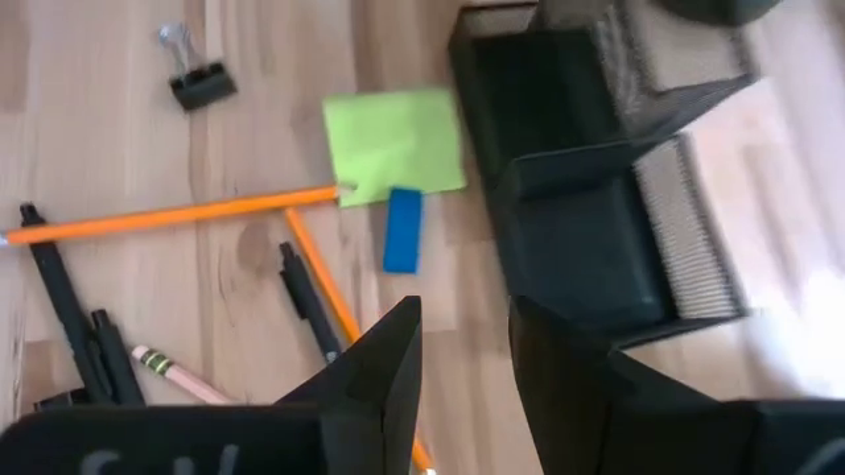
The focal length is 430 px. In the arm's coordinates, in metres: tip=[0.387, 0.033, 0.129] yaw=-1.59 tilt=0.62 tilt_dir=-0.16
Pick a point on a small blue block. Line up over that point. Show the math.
Small blue block: at (403, 230)
Spot straight below the gripper: (424, 334)
Gap right in the picture ≈ -0.013 m
Gap up in the picture ≈ 0.058 m
Picture right, in the arm's axes = (cos(yaw), sin(yaw)) = (cos(-1.59), sin(-1.59)) = (-0.019, -1.000)
Picture up, in the arm's axes = (-sin(yaw), cos(yaw)) = (1.000, -0.019)
Move = gap right · picture right + gap up · picture up = -0.013 · (-0.019, -1.000) + 0.058 · (1.000, -0.019) = (0.058, 0.012) m
Goal = tip + move = (0.387, 0.033) + (0.058, 0.012) = (0.445, 0.045) m
Length of the move = √(0.058² + 0.012²) = 0.059 m
Lined up already (within 0.02 m)? 0.059 ≥ 0.02, so no
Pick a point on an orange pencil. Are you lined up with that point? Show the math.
Orange pencil: at (172, 215)
Spot straight below the gripper: (424, 334)
Gap right in the picture ≈ -0.135 m
Gap up in the picture ≈ 0.058 m
Picture right, in the arm's axes = (cos(yaw), sin(yaw)) = (cos(-1.59), sin(-1.59)) = (-0.019, -1.000)
Picture up, in the arm's axes = (-sin(yaw), cos(yaw)) = (1.000, -0.019)
Move = gap right · picture right + gap up · picture up = -0.135 · (-0.019, -1.000) + 0.058 · (1.000, -0.019) = (0.061, 0.134) m
Goal = tip + move = (0.387, 0.033) + (0.061, 0.134) = (0.448, 0.167) m
Length of the move = √(0.061² + 0.134²) = 0.147 m
Lined up (within 0.02 m)? 0.147 ≥ 0.02, so no
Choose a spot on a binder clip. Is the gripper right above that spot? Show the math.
Binder clip: at (198, 79)
Spot straight below the gripper: (424, 334)
Gap right in the picture ≈ -0.134 m
Gap up in the picture ≈ 0.140 m
Picture right, in the arm's axes = (cos(yaw), sin(yaw)) = (cos(-1.59), sin(-1.59)) = (-0.019, -1.000)
Picture up, in the arm's axes = (-sin(yaw), cos(yaw)) = (1.000, -0.019)
Move = gap right · picture right + gap up · picture up = -0.134 · (-0.019, -1.000) + 0.140 · (1.000, -0.019) = (0.143, 0.131) m
Goal = tip + move = (0.387, 0.033) + (0.143, 0.131) = (0.530, 0.164) m
Length of the move = √(0.143² + 0.131²) = 0.194 m
Lined up (within 0.02 m)? 0.194 ≥ 0.02, so no
